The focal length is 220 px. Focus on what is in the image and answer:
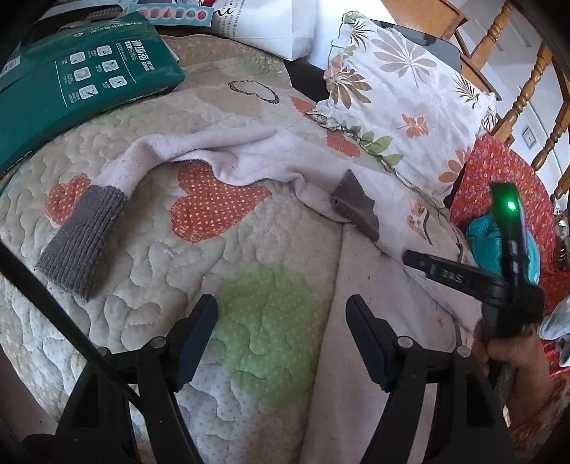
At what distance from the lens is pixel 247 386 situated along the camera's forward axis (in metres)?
0.103

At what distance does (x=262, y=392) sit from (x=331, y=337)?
6.4cm

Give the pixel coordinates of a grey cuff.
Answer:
(82, 236)

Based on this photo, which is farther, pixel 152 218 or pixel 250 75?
pixel 250 75

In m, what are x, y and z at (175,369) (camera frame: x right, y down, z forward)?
(-0.038, 0.046, 0.061)

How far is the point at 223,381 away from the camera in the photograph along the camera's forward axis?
10.0 cm

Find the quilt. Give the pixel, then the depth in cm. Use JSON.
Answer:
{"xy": [149, 249], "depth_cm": 12.0}

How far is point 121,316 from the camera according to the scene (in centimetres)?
9.2

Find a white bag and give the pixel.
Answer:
[270,25]

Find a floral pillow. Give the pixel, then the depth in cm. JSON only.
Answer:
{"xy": [402, 93], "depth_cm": 35.7}

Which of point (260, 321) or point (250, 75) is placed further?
point (250, 75)

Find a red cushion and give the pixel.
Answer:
(498, 178)

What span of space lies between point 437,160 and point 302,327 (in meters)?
0.491

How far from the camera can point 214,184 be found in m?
0.180

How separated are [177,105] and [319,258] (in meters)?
0.244

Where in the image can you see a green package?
(82, 82)

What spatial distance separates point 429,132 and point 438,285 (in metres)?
0.351

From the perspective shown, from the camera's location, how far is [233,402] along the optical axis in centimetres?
9.5

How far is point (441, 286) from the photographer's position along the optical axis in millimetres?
238

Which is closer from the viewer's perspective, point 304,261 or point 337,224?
point 304,261

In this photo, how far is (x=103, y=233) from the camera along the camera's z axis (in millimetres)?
92

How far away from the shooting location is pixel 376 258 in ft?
0.767

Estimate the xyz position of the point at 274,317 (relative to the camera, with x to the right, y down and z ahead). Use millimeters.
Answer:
(-5, 50, 135)
